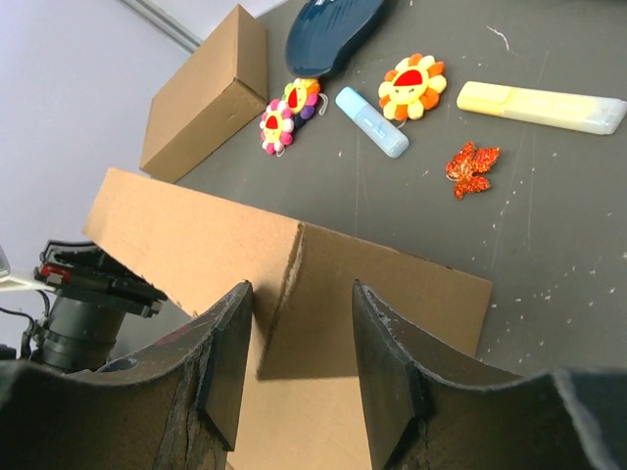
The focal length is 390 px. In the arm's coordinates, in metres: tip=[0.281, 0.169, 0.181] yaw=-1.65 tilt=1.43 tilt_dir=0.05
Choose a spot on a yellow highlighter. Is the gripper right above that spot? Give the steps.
Yellow highlighter: at (595, 115)
Spot straight below the gripper: (303, 290)
Error right in the image ≈ 0.117 m
Error up in the image ≈ 0.136 m
Image right, in the arm's axes = (cos(yaw), sin(yaw)) = (cos(-1.65), sin(-1.65)) = (-0.079, -0.997)
Image up, in the arm's axes = (-sin(yaw), cos(yaw)) = (0.997, -0.079)
Move = error right × image right + error up × image up = 0.117 × (-0.079, -0.997) + 0.136 × (0.997, -0.079) = (0.126, -0.127) m
Goal = tip + move = (0.281, 0.169) + (0.126, -0.127) = (0.407, 0.042) m
Distance to move = √(0.126² + (-0.127)²) = 0.179 m
Lined up (within 0.02 m)? 0.179 ≥ 0.02, so no
